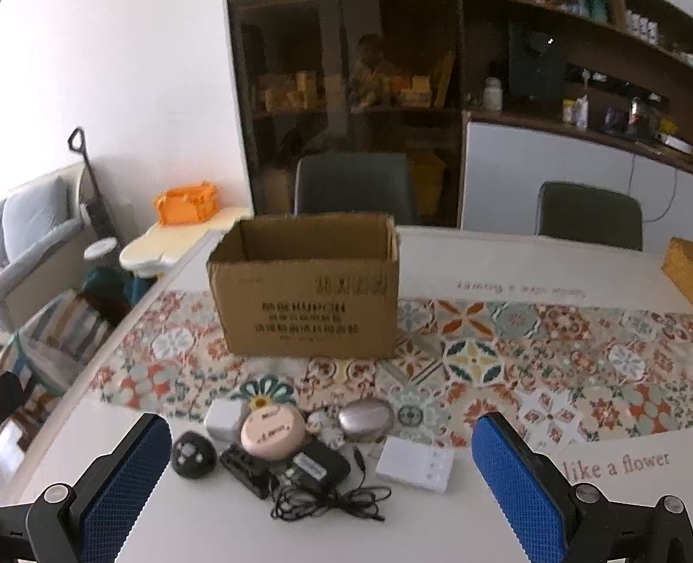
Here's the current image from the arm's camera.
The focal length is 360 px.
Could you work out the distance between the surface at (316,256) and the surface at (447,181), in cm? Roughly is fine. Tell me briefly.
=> Straight-line distance, the surface at (316,256) to the surface at (447,181): 103 centimetres.
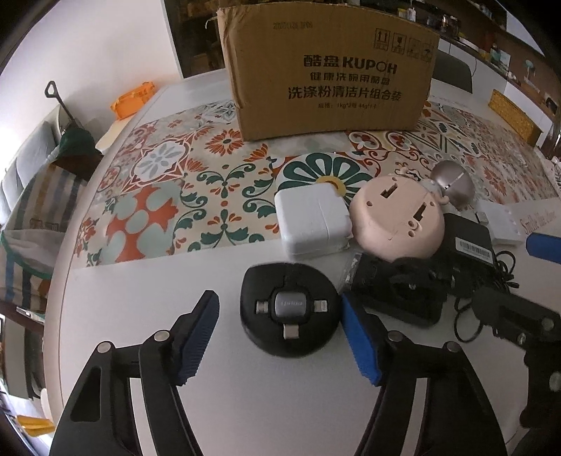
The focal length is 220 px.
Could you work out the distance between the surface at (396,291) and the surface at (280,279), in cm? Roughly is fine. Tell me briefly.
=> Straight-line distance, the surface at (396,291) to the surface at (280,279): 6 centimetres.
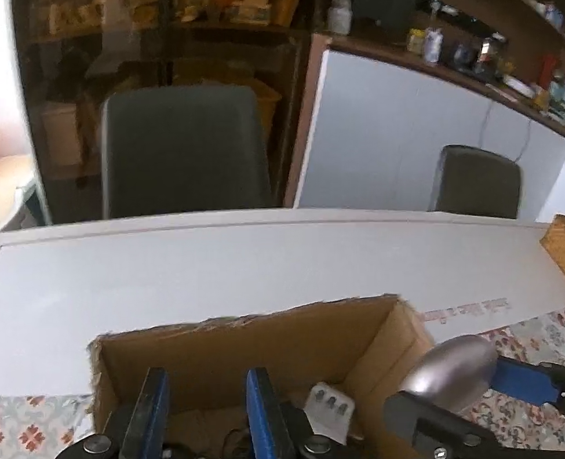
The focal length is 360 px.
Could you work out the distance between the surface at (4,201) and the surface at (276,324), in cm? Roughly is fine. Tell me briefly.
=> Straight-line distance, the surface at (4,201) to the surface at (276,324): 109 centimetres.
